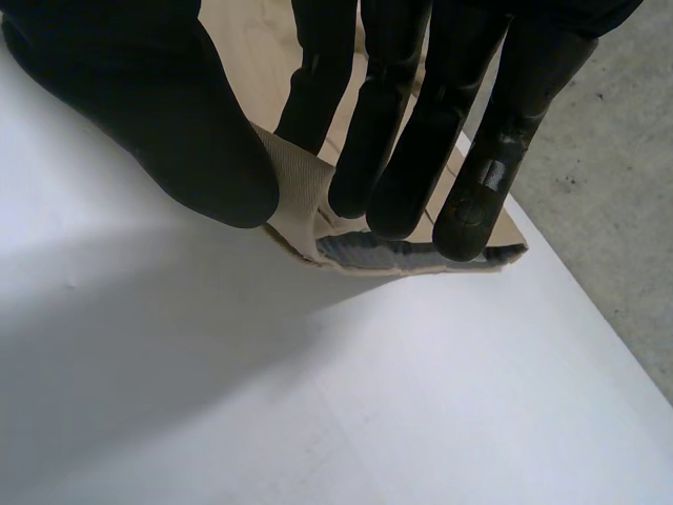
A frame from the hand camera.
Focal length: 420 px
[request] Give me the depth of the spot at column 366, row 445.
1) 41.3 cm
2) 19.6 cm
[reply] 2
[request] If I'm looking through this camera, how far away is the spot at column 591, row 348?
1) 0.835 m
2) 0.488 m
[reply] 2
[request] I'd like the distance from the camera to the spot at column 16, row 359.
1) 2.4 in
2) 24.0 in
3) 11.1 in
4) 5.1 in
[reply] 4
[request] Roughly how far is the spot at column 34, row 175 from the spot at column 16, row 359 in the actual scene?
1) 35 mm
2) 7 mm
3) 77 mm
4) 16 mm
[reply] 3
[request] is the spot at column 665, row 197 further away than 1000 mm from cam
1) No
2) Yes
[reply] 1
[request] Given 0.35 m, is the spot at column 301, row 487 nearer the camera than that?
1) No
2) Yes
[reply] 2
